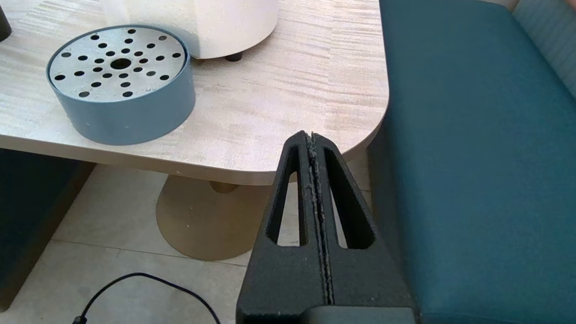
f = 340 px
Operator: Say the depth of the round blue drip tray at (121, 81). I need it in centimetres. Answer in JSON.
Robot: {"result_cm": 27.2}
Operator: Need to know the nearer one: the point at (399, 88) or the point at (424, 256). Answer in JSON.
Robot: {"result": "point at (424, 256)"}
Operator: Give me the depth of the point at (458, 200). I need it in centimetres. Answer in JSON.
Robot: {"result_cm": 64.4}
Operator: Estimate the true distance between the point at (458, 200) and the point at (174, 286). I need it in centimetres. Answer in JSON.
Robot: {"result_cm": 75.6}
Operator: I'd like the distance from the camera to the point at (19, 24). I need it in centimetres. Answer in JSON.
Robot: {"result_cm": 38.9}
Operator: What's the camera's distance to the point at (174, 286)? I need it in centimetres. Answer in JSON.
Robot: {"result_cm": 93.7}
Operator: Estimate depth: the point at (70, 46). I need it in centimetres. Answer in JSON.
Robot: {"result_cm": 29.6}
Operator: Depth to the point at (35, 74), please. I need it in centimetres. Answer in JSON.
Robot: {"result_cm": 34.1}
